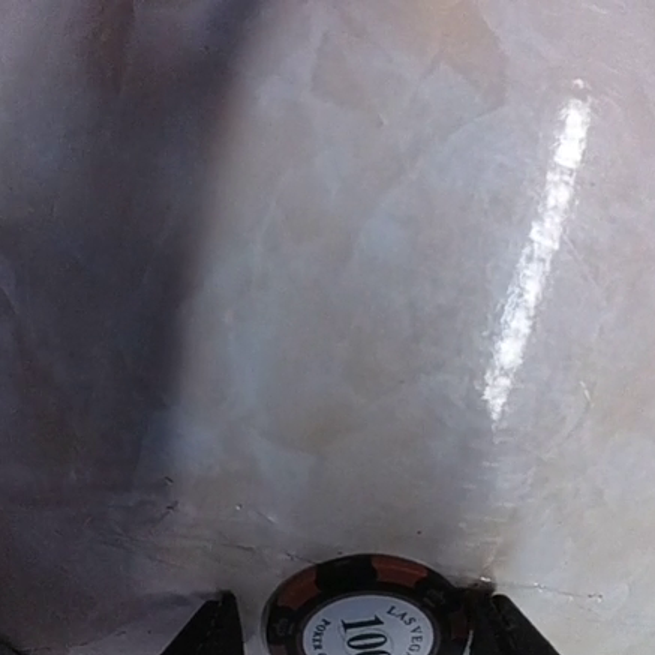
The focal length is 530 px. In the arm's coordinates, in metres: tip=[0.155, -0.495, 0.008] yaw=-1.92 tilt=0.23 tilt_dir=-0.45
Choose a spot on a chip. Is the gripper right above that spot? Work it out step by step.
Chip: pixel (363, 628)
Where the gripper would land: (355, 622)
Error right in the image ≈ 0.001 m
Error up in the image ≈ 0.000 m
Image right, in the arm's axes = (cos(yaw), sin(yaw)) = (cos(-1.92), sin(-1.92)) = (-0.342, -0.940)
Image up, in the arm's axes = (-sin(yaw), cos(yaw)) = (0.940, -0.342)
Move = error right × image right + error up × image up = 0.001 × (-0.342, -0.940) + 0.000 × (0.940, -0.342) = (0.000, -0.001) m
New position = tip + move = (0.155, -0.495) + (0.000, -0.001) = (0.155, -0.496) m
Length of the move = √(0.000² + (-0.001)²) = 0.001 m
Lined up (within 0.02 m)? 0.001 < 0.02, so yes
